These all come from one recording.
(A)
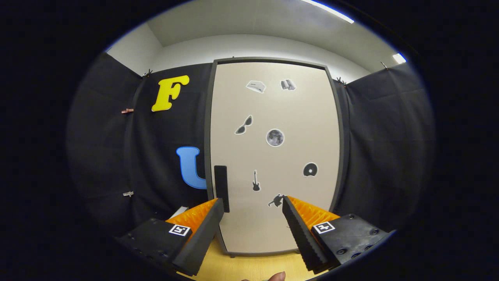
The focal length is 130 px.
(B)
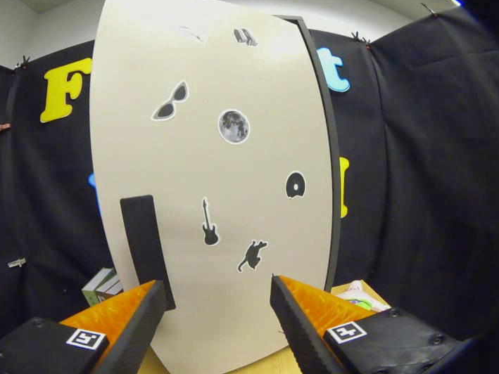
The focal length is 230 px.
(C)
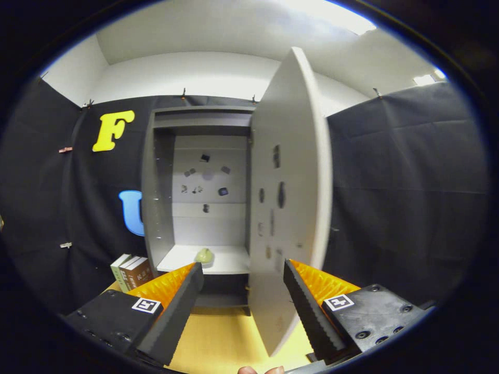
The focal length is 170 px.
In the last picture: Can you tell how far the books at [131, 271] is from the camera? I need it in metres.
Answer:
0.469 meters
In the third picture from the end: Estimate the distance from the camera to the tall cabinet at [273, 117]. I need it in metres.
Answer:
0.306 meters
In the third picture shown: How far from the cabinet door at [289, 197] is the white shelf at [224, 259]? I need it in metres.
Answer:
0.491 meters
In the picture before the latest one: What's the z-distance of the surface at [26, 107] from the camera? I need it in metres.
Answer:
0.511 meters
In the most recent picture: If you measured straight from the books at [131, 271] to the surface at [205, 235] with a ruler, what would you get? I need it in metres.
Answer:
0.403 meters
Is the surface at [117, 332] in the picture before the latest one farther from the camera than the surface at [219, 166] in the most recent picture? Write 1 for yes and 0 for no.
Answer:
0
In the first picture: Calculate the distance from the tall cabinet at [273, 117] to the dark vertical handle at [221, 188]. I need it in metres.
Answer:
0.243 meters
